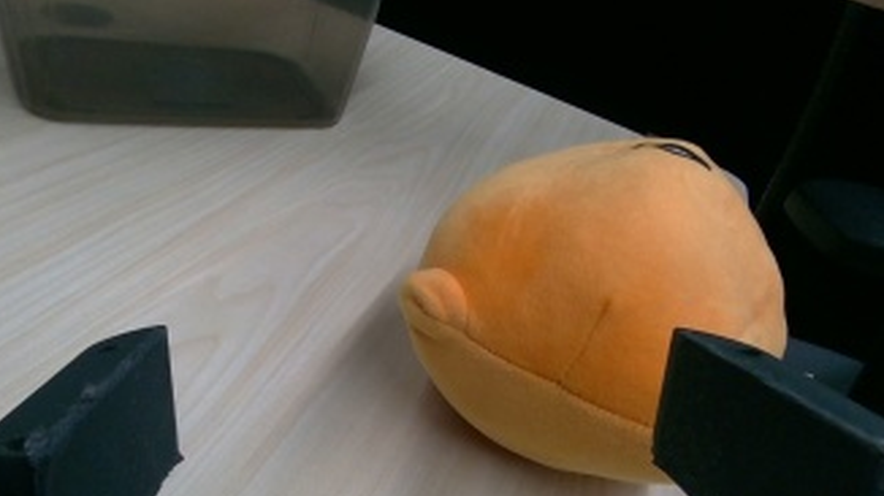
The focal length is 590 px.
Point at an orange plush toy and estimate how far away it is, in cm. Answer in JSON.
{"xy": [597, 250], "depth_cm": 17.2}
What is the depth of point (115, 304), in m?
0.237
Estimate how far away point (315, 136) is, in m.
0.380
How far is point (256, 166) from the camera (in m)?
0.338
